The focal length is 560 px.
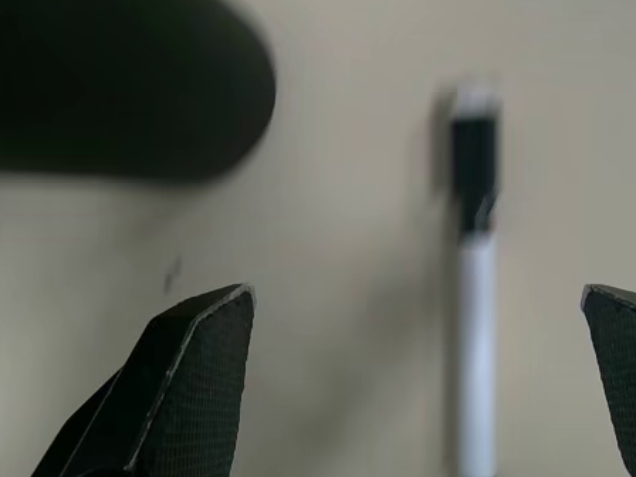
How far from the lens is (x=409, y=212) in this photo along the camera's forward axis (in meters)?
0.154

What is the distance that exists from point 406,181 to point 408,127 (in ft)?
0.049

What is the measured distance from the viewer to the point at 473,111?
0.477ft

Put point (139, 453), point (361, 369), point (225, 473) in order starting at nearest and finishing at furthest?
point (139, 453) → point (225, 473) → point (361, 369)

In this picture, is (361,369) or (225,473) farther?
(361,369)

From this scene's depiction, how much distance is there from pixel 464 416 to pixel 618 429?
0.205ft

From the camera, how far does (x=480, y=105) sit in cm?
14.6

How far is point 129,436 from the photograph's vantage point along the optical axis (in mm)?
62

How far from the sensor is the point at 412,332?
0.504 feet

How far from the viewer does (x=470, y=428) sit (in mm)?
145

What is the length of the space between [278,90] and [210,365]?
0.109 meters

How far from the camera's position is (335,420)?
0.519ft

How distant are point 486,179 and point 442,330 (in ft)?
0.139

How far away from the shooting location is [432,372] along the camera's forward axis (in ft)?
0.496

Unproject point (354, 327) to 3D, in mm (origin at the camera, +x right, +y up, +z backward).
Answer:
(10, -25, -159)

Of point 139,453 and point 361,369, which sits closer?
point 139,453

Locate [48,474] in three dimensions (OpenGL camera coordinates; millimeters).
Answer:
(-29, -25, -61)

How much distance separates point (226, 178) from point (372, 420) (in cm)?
8.4

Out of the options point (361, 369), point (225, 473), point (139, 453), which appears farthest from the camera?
point (361, 369)

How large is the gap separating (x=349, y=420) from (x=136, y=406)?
0.103m

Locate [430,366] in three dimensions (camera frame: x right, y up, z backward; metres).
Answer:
(0.031, -0.035, -0.151)

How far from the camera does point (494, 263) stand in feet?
0.478
